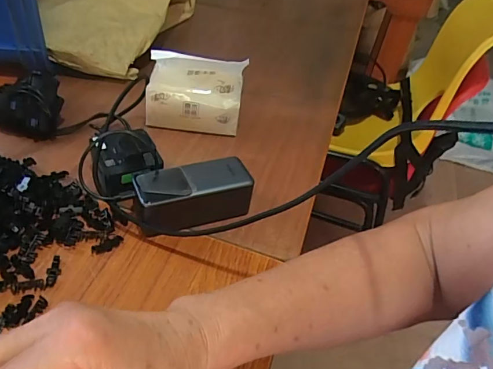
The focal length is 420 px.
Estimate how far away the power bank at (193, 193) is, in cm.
47.1
